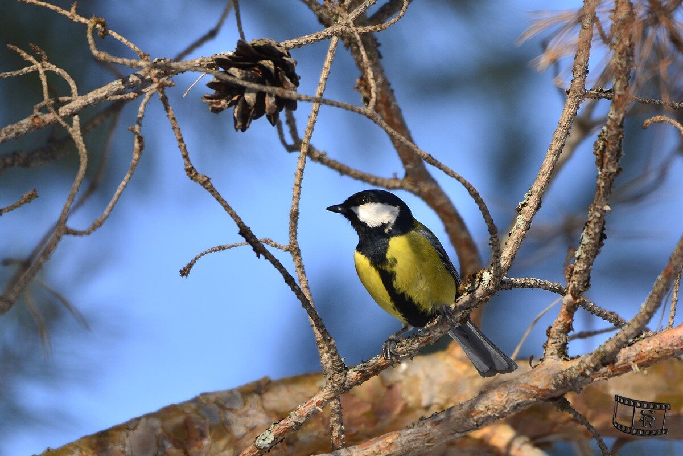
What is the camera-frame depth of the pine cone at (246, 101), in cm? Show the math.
Edges: (206, 85), (299, 85)
Physical size across the line of sight ~ 4.4 cm
Size in the image = 299 - 206 = 93 px
Focal length ~ 12340 px
Distance = focal length * physical size / size in the image = 12340 * 4.4 / 93 = 583.8 cm
